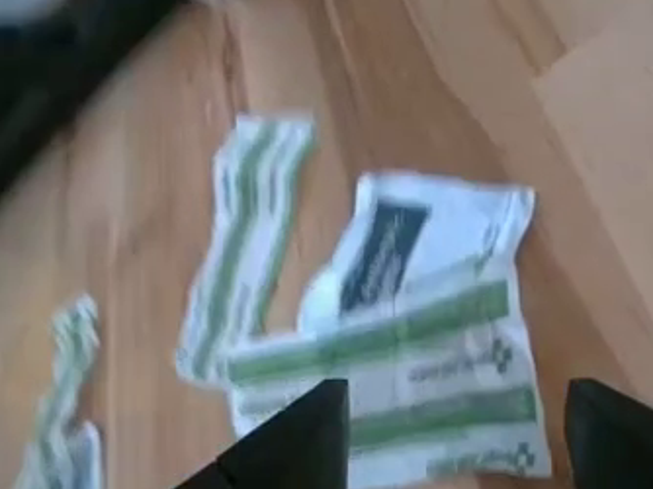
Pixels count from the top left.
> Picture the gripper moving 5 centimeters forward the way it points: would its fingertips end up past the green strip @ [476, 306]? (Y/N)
Y
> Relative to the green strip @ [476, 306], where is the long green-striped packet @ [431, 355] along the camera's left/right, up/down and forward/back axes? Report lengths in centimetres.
0.9 centimeters to the left, then 1.0 centimeters down, then 0.3 centimeters forward
